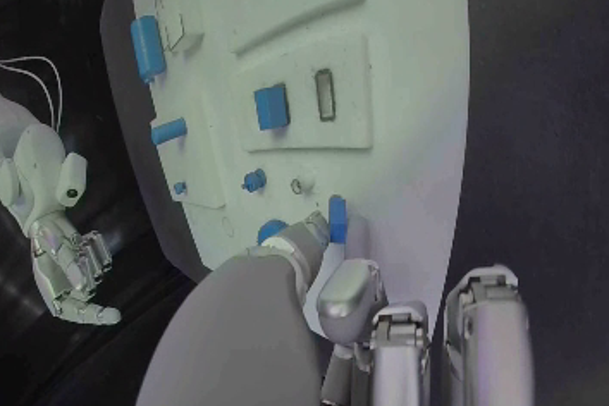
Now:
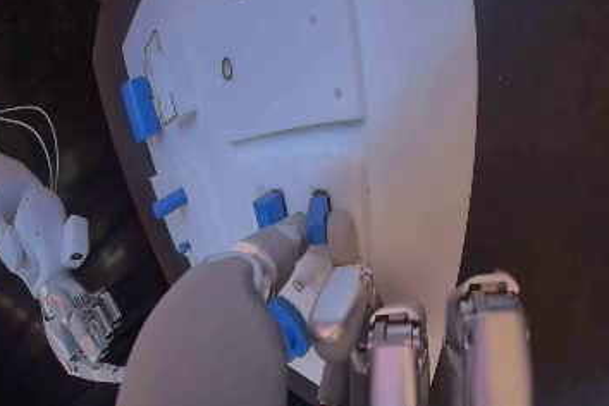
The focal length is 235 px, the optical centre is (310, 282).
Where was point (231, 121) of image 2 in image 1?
[237, 27]
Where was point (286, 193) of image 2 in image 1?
[288, 85]
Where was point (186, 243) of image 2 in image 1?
[182, 183]
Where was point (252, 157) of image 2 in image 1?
[255, 62]
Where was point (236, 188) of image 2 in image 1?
[237, 97]
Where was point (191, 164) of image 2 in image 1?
[194, 91]
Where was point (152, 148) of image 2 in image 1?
[154, 91]
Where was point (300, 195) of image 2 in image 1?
[301, 84]
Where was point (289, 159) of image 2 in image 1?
[293, 49]
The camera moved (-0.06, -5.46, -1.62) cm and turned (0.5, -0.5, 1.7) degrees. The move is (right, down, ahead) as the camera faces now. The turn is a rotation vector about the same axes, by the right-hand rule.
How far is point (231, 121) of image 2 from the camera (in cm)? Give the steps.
Match in image 1: (237, 27)
Lens distortion: too large to triangulate
Estimated depth ~ 14.4 cm
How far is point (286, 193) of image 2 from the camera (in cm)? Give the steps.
Match in image 1: (288, 85)
Lens distortion: too large to triangulate
Estimated depth ~ 14.9 cm
